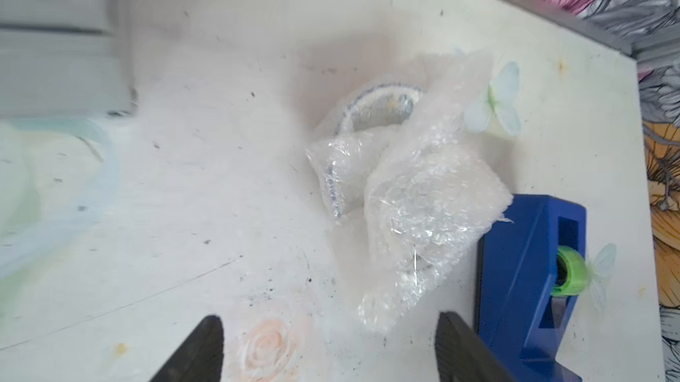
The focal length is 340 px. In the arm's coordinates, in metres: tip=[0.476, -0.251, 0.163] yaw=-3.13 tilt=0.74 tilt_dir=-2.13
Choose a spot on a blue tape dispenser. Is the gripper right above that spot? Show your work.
Blue tape dispenser: pixel (528, 284)
Going straight down, the gripper lands at: (239, 254)
Error right in the image ~ 0.223 m
Error up in the image ~ -0.033 m
Image right, in the arm's axes = (cos(yaw), sin(yaw)) = (cos(-3.13), sin(-3.13)) = (-1.000, -0.012)
Image up, in the arm's axes = (-sin(yaw), cos(yaw)) = (0.012, -1.000)
Move = error right * image right + error up * image up = 0.223 * (-1.000, -0.012) + (-0.033) * (0.012, -1.000) = (-0.223, 0.030) m
New position = tip + move = (0.476, -0.251) + (-0.223, 0.030) = (0.253, -0.221) m
Length of the move = sqrt((-0.223)**2 + 0.030**2) = 0.225 m
Lined up (within 0.02 m)? 0.225 >= 0.02, so no
